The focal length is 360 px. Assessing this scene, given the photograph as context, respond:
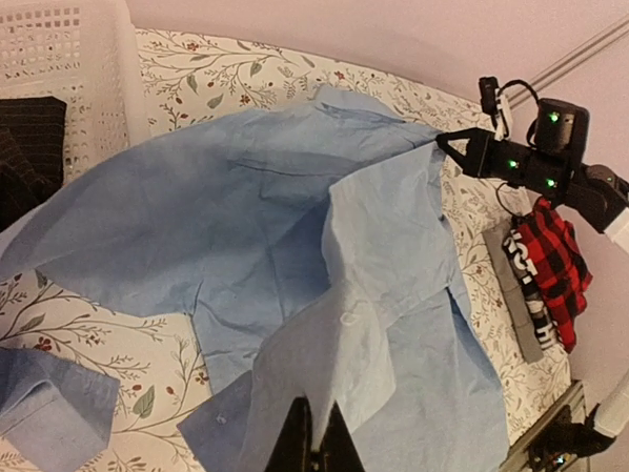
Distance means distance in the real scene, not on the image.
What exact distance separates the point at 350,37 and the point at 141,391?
571 millimetres

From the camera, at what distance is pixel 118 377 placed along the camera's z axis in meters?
0.27

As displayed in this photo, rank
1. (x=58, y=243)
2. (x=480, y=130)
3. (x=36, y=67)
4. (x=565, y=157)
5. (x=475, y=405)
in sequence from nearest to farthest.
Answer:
1. (x=58, y=243)
2. (x=36, y=67)
3. (x=565, y=157)
4. (x=480, y=130)
5. (x=475, y=405)

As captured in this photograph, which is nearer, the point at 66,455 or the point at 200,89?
the point at 66,455

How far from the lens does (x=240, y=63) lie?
17.67 inches

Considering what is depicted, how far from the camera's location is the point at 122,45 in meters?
0.26

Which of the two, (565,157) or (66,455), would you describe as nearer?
(66,455)

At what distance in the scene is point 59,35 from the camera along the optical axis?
26.8 cm

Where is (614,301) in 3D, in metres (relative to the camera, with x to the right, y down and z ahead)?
(0.685, 0.153, 0.612)

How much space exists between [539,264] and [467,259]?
13.9cm

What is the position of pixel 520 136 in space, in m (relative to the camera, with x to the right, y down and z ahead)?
(0.532, -0.256, 0.799)

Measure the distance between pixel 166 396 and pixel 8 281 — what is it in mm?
184

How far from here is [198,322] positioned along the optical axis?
1.067ft

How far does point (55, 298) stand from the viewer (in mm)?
264

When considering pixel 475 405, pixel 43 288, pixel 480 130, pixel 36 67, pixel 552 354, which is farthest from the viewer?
pixel 552 354

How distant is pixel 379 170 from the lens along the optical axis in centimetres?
40.6

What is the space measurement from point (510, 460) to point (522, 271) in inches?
13.32

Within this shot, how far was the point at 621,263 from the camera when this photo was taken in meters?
0.60

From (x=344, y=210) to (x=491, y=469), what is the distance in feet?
1.58

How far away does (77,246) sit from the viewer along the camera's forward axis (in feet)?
0.67

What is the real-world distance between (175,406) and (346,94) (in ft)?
1.50

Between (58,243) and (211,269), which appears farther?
(211,269)

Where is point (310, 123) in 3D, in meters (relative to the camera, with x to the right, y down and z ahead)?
(-0.004, -0.130, 0.402)
